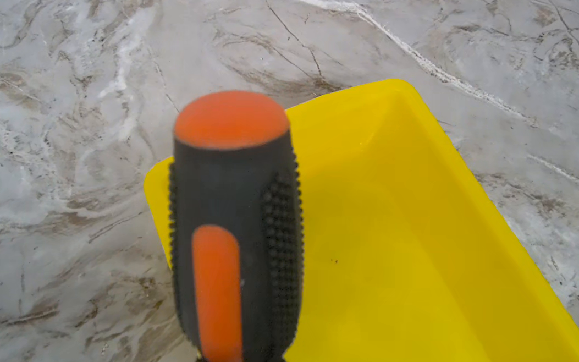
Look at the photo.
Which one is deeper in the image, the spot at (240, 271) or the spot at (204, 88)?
spot at (204, 88)
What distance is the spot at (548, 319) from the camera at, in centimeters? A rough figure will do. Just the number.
21
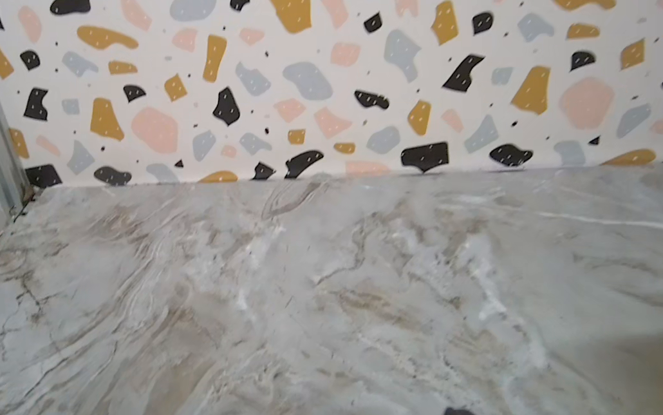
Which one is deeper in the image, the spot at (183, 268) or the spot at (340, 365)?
spot at (183, 268)
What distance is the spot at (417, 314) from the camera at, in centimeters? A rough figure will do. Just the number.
37
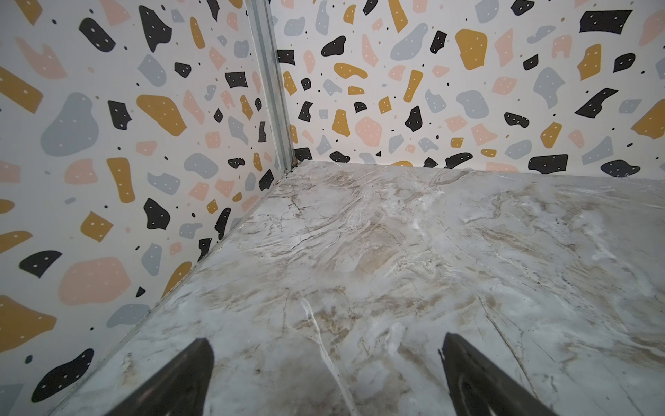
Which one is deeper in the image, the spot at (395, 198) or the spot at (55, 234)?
spot at (395, 198)
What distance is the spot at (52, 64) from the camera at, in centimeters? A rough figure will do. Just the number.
21
